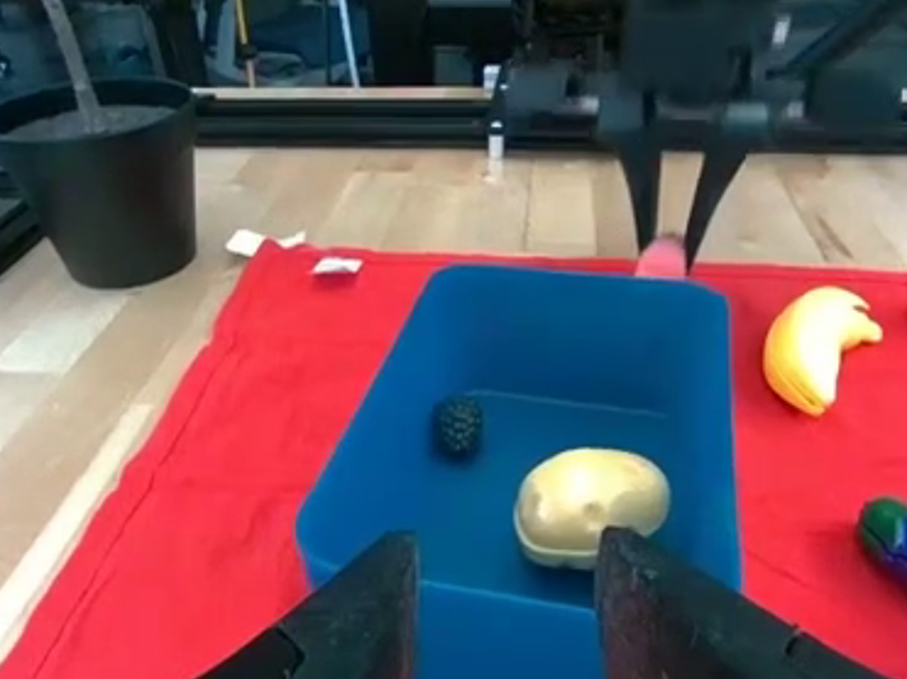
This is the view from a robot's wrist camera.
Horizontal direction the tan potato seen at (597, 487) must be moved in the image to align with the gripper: left.
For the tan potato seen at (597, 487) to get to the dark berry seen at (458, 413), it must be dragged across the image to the left.
